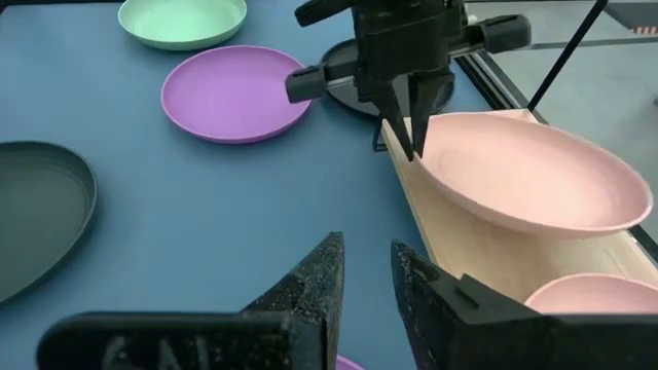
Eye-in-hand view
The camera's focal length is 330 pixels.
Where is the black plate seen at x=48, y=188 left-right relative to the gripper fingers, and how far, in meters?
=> left by 0.302 meters
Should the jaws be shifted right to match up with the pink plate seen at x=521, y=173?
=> yes
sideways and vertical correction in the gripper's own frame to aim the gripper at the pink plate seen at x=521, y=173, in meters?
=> right by 0.179 meters, then down by 0.047 meters
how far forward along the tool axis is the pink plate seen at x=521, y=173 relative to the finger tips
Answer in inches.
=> 8.5 inches
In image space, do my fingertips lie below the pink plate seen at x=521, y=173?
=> yes
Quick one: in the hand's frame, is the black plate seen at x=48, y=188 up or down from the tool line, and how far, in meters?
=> down by 0.066 meters
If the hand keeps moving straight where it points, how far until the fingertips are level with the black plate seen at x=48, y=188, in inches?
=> 8.7 inches
